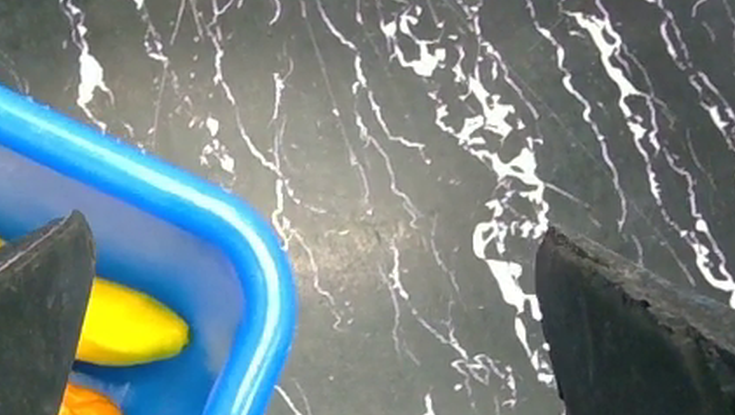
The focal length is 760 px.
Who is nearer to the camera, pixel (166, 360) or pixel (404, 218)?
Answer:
pixel (166, 360)
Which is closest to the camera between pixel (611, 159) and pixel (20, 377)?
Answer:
pixel (20, 377)
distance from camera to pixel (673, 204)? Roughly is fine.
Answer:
47cm
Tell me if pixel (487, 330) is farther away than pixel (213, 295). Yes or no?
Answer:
yes
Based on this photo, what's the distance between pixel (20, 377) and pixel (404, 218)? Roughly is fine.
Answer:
31cm
